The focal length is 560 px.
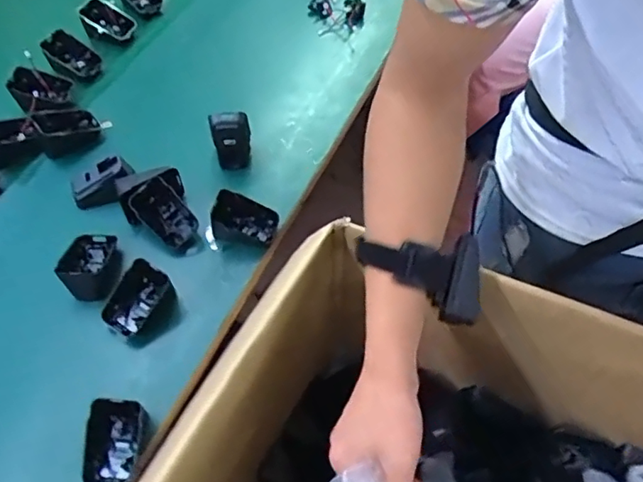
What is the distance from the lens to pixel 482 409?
25.32 inches

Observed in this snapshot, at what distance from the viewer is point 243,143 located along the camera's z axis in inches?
24.73

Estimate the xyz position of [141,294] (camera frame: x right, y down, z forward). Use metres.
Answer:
(-0.176, 0.052, 0.545)

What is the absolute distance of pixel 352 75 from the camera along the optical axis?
758 mm

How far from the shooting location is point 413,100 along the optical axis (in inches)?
16.77

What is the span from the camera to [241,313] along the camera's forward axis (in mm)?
573

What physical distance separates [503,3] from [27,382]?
2.114ft

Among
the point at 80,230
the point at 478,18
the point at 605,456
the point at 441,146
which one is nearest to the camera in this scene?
the point at 478,18

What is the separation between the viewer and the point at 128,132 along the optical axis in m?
0.772

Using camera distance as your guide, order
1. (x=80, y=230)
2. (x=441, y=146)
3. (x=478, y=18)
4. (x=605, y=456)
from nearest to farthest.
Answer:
(x=478, y=18) → (x=441, y=146) → (x=605, y=456) → (x=80, y=230)

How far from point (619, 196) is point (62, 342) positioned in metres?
0.633

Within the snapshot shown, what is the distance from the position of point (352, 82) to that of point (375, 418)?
478mm

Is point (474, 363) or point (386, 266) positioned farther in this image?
point (474, 363)

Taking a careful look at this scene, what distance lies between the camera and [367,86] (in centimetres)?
73.8

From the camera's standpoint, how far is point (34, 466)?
65.7 cm

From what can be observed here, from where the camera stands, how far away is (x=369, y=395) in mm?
420

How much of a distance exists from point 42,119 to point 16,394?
12.73 inches

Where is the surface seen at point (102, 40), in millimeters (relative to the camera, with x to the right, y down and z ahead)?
(-303, -277, 783)

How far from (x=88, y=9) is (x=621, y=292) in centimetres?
77.1

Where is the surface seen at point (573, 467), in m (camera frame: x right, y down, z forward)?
(0.266, 0.240, 0.584)

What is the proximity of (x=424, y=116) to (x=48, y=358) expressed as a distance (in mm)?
535

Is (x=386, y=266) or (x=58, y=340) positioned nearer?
(x=386, y=266)
